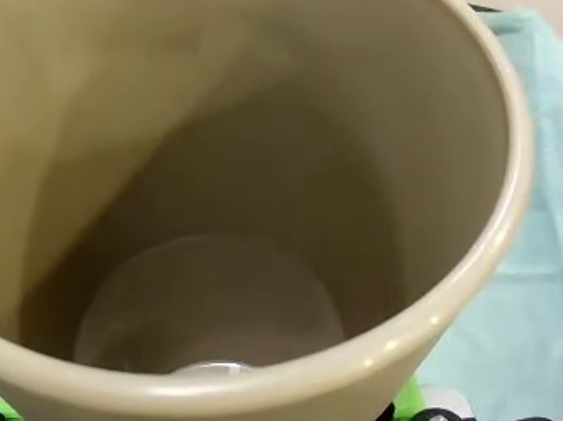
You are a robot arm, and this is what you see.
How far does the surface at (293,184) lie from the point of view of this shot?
~138 millimetres
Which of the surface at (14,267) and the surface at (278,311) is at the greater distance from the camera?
the surface at (278,311)
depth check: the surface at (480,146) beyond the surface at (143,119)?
nope
